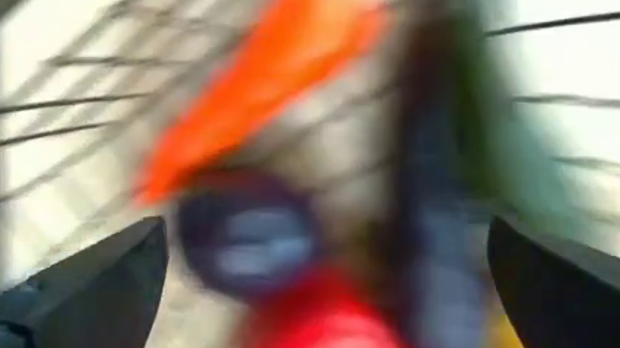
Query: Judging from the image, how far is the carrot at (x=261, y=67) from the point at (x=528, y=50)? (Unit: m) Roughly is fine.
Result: 0.12 metres
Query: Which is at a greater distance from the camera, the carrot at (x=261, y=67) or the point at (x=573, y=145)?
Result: The point at (x=573, y=145)
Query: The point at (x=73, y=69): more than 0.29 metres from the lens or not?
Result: Nope
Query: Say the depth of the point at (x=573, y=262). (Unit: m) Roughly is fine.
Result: 0.08 metres
